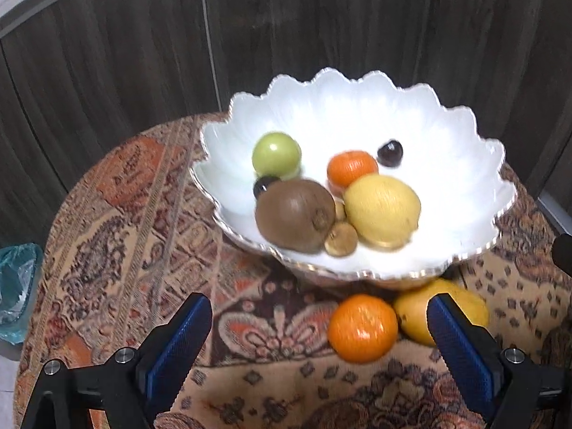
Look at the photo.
Question: Cropping steadily from the right border, which object starts losing pixels first: the green fruit at (276, 155) or the orange at (363, 328)?
Answer: the orange

Question: Sorting objects by depth in ascending order, with depth measured from the camera, which comes last, the orange at (363, 328) or the green fruit at (276, 155)?
Answer: the green fruit

Question: Horizontally in the camera view, the space between the green fruit at (276, 155) and the orange at (363, 328) lies on which side of the orange at (363, 328), right or left?
Answer: left

